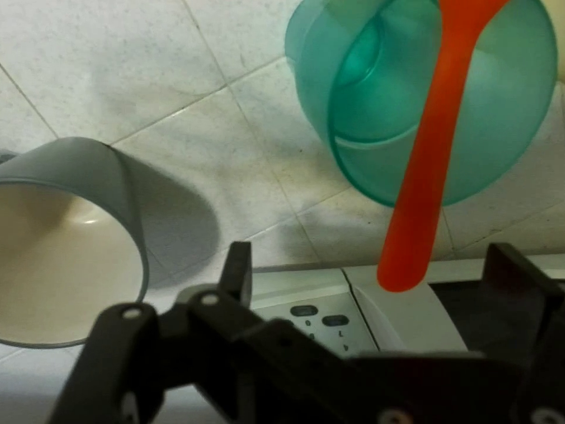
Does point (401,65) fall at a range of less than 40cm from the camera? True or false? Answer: True.
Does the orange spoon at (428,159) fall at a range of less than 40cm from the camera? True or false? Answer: True.
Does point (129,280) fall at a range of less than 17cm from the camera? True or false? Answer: False.
